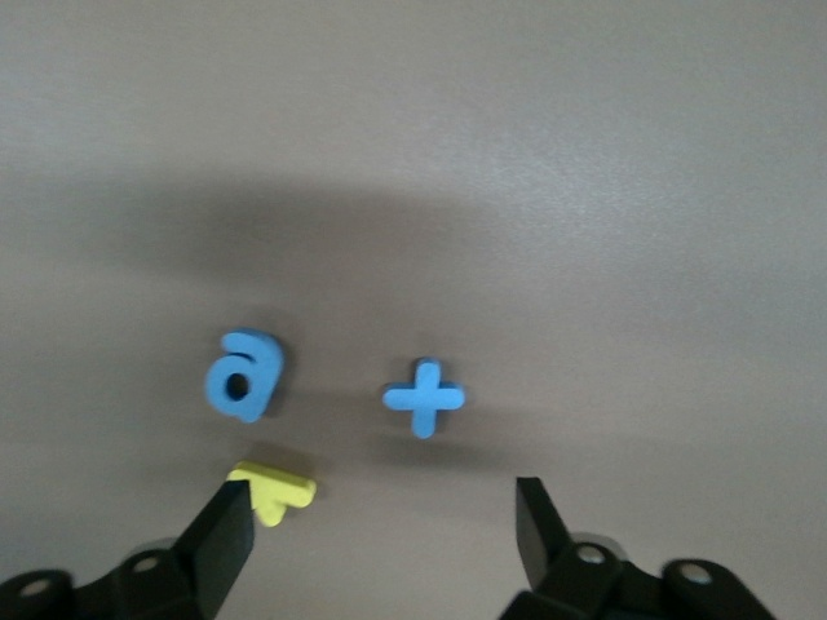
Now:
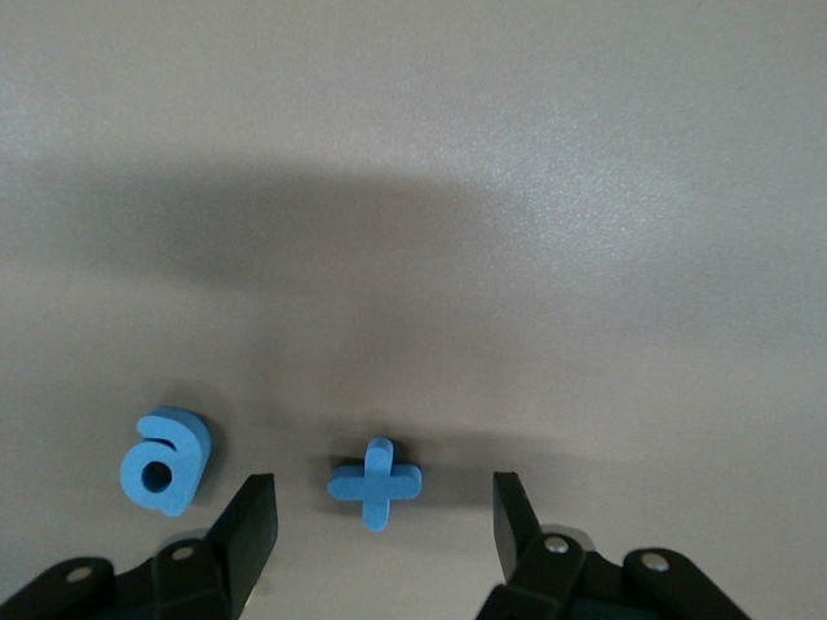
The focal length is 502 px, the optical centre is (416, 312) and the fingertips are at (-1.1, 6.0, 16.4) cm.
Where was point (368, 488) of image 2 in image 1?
[418, 400]
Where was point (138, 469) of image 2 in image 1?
[221, 380]
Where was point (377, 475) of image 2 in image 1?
[426, 388]
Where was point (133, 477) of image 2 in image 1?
[217, 386]
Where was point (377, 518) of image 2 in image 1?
[425, 426]
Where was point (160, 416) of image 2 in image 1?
[243, 333]
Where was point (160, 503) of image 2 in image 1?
[239, 410]
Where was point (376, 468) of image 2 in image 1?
[426, 381]
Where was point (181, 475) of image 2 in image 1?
[258, 387]
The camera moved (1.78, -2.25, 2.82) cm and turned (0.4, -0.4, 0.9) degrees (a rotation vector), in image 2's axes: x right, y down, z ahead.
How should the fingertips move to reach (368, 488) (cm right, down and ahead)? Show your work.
In image 1: (418, 400)
Lens distortion: small
With the camera's turn undone = (418, 400) rotated by (-0.4, 0.4, -0.9) degrees = (423, 404)
Shift in y = 404 - 488 = -84 px
Pixels from centre = 404 - 312 = 92 px
Depth = (focal length × move down - pixels from centre × move ahead) / shift = (502 × (-2.25) - 92 × 2.82) / (-84) = (-1129.5 - 259.44) / (-84) = -1388.94 / (-84) = 16.5 cm
Right of the camera = (x - centre x) × depth / focal length = (368 - 416) × 16.5 / 502 = -1.6 cm
Down from the camera = (y - centre y) × depth / focal length = (488 - 312) × 16.5 / 502 = 5.8 cm
Offset = (right, down, depth) - fingertips = (-1.6, 5.8, 16.5) - (-1.1, 6.0, 16.4) = (-0.5, -0.2, 0.1) cm
Between the fingers? yes
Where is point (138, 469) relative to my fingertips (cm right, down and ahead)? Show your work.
In image 1: (221, 380)
Lens distortion: small
With the camera's turn undone = (221, 380) rotated by (-0.4, 0.4, -0.9) degrees = (226, 386)
Shift in x = 226 - 138 = 88 px
Pixels from centre = 226 - 416 = -190 px
Depth = (focal length × move right - pixels from centre × move ahead) / shift = (502 × 1.78 - (-190) × 2.82) / 88 = (893.56 - (-535.8)) / 88 = 1429.36 / 88 = 16.2 cm
Right of the camera = (x - centre x) × depth / focal length = (138 - 416) × 16.2 / 502 = -9.0 cm
Down from the camera = (y - centre y) × depth / focal length = (469 - 312) × 16.2 / 502 = 5.1 cm
Offset = (right, down, depth) - fingertips = (-9.0, 5.1, 16.2) - (-1.1, 6.0, 16.4) = (-7.9, -0.9, -0.2) cm
Between the fingers? no
